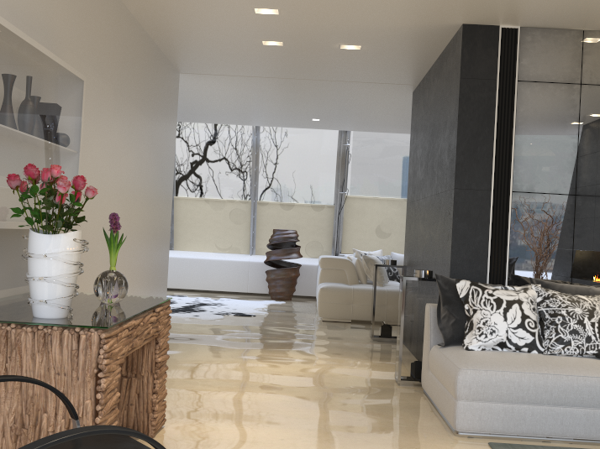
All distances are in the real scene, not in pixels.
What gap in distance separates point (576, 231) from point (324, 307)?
4678mm

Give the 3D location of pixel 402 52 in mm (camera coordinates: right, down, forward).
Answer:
(953, -1596, 6902)

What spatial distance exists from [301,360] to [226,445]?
2879 millimetres

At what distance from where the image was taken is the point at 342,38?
6518 millimetres

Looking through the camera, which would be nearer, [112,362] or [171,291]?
[112,362]

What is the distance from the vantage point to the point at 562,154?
5.87 metres

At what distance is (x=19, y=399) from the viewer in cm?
296

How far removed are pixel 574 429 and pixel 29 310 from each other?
3.17 meters

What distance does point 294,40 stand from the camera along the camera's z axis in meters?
6.69

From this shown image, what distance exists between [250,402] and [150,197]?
9.28 feet

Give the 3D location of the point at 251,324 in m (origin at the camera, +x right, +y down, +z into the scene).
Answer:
(-0.61, 1.25, 9.35)

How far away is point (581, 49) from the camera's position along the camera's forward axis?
5882 mm

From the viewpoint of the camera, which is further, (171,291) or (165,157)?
(171,291)

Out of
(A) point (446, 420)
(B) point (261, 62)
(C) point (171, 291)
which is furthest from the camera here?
(C) point (171, 291)

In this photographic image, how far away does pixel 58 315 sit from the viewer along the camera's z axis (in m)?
3.12

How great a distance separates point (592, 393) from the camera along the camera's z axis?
446 centimetres

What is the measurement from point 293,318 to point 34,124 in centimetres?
694

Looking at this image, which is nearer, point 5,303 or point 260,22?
point 5,303

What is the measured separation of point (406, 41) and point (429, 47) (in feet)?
0.92

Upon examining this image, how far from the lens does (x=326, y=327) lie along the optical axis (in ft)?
31.0

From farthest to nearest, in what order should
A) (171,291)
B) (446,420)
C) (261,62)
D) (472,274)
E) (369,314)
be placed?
1. (171,291)
2. (369,314)
3. (261,62)
4. (472,274)
5. (446,420)

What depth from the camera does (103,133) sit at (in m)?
5.48

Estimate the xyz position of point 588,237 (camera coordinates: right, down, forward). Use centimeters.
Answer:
(226, 11, 586)
